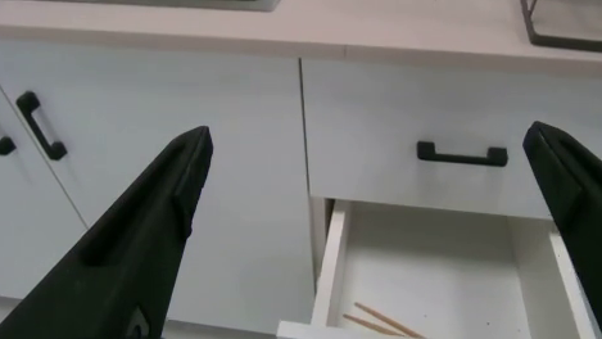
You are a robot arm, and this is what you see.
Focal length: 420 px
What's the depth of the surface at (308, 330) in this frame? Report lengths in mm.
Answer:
About 437 millimetres
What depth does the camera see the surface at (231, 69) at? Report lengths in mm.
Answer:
About 450 millimetres
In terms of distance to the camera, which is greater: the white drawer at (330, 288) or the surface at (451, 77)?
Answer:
The white drawer at (330, 288)
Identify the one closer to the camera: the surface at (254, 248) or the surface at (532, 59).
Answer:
The surface at (532, 59)
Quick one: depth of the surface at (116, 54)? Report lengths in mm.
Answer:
About 466 millimetres
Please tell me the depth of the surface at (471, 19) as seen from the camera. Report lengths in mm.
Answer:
About 424 millimetres
